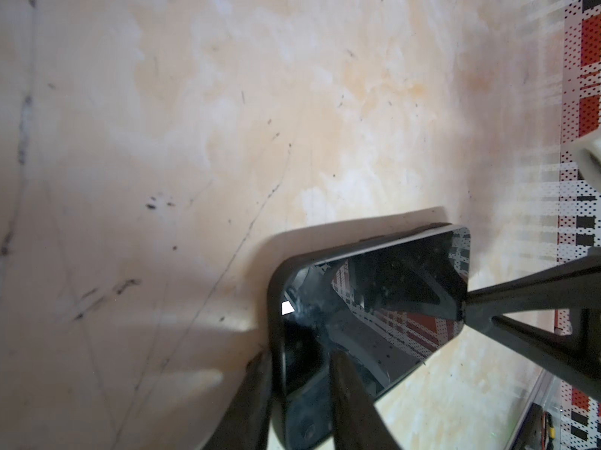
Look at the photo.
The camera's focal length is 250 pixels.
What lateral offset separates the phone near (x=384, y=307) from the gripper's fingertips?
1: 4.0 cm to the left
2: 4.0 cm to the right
2
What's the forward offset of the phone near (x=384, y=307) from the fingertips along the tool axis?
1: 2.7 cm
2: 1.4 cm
1
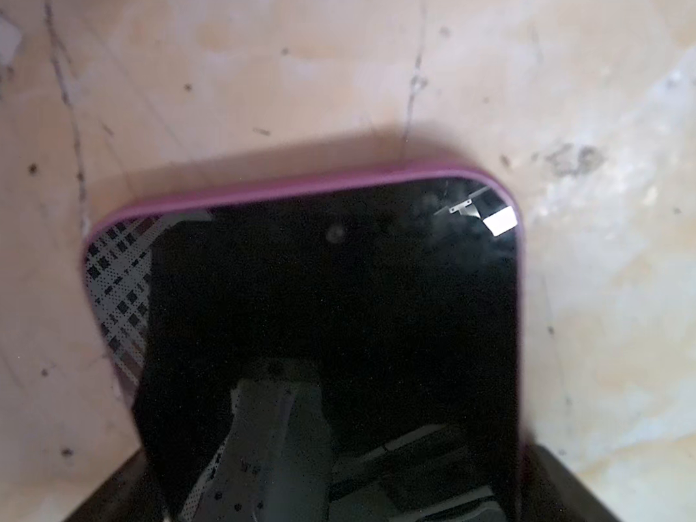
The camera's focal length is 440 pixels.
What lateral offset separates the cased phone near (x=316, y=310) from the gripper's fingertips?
0.3 cm to the left.
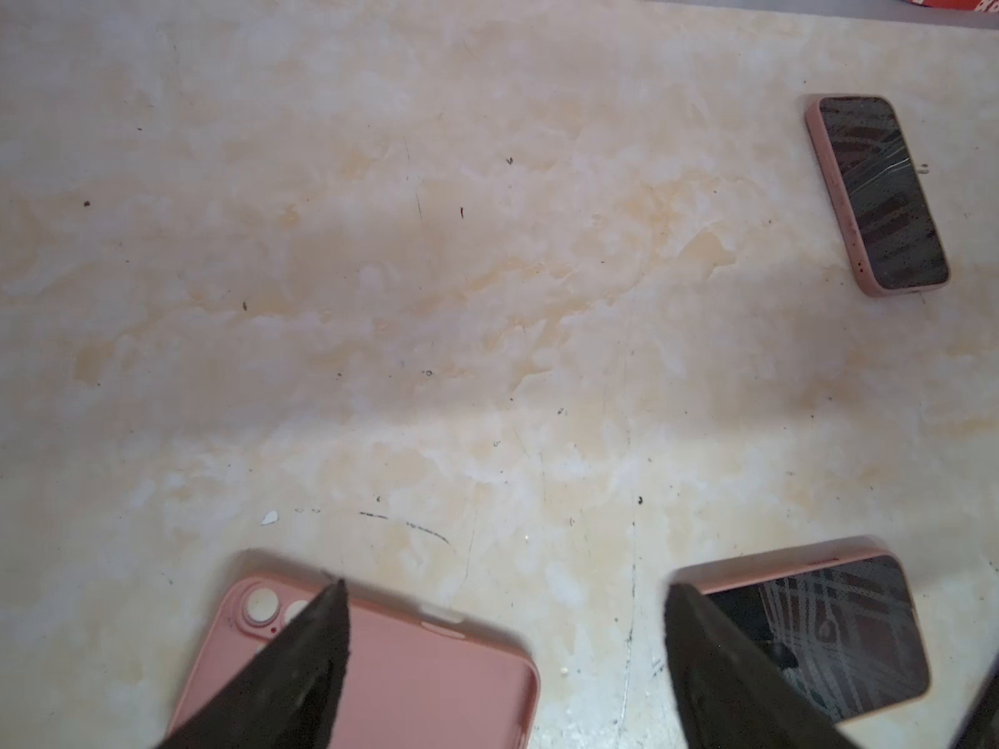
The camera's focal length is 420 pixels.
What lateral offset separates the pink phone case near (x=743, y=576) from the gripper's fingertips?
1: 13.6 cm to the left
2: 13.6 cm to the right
2
